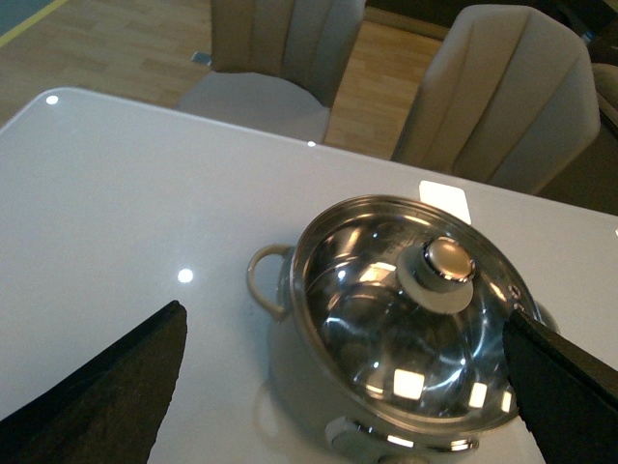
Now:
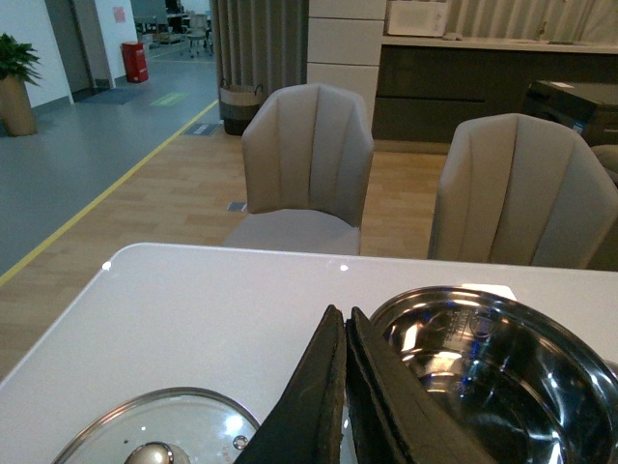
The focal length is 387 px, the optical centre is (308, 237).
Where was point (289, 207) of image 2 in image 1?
[258, 71]
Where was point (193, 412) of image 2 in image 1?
[114, 288]
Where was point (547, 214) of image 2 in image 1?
[523, 130]
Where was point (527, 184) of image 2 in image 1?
[514, 93]
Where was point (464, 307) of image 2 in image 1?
[414, 224]
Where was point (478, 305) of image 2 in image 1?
[429, 225]
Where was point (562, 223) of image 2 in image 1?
[534, 143]
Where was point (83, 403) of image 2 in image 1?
out of view
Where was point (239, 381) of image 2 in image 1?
[169, 261]
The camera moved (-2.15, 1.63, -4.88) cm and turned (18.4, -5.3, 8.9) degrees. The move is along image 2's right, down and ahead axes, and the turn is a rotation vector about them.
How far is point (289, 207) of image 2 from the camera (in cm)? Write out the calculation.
In image 1: (258, 71)
Lens distortion: small
Without the rotation = (258, 71) rotated by (-18.4, 5.3, -8.9) degrees = (283, 211)
Shift in x = 283 - 289 = -6 px, too small to triangulate
Estimated depth ≈ 159.9 cm
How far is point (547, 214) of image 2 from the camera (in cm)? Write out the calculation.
In image 1: (523, 130)
Lens distortion: small
Without the rotation = (523, 130) rotated by (-18.4, 5.3, -8.9) degrees = (550, 220)
Shift in y = 220 - 214 = 6 px, too small to triangulate
Estimated depth ≈ 112.7 cm
